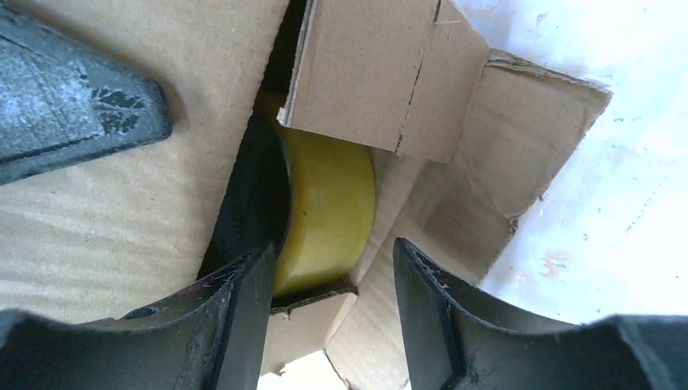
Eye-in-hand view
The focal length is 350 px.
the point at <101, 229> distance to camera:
3.3 inches.
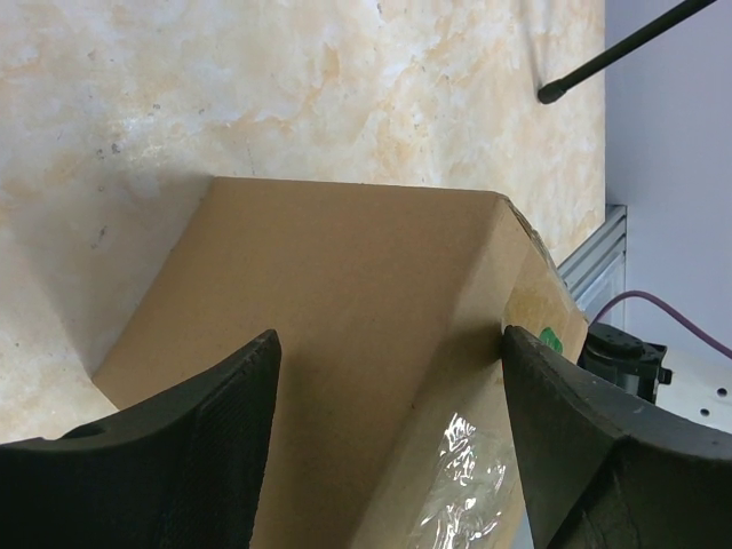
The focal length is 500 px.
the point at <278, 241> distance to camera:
7.5 inches.
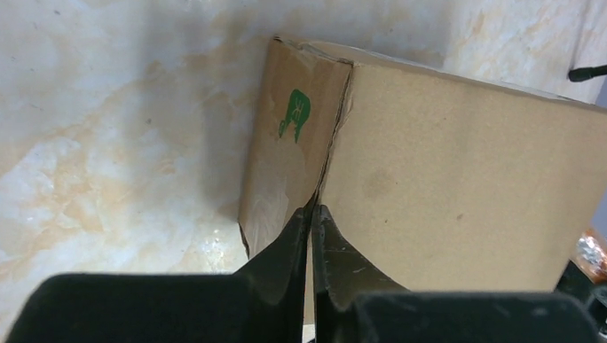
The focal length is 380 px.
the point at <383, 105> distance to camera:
5.5 inches.
